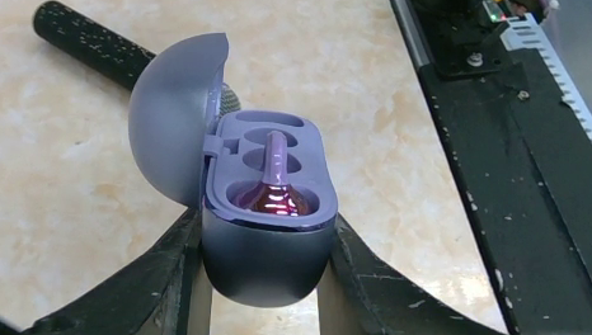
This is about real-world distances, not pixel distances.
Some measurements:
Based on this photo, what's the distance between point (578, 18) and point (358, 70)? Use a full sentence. As the crow flies, point (578, 18) to point (358, 70) is 231 millimetres.
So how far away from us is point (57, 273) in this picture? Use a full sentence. Looking through the camera, point (57, 273) is about 390 millimetres away.
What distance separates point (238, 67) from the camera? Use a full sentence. The photo places point (238, 67) at a depth of 509 millimetres.
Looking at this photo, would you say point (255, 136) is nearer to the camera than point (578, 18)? yes
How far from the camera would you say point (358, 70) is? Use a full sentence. Relative to the camera, point (358, 70) sits at a depth of 511 millimetres.
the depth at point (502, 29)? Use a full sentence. The camera depth at point (502, 29) is 495 millimetres.
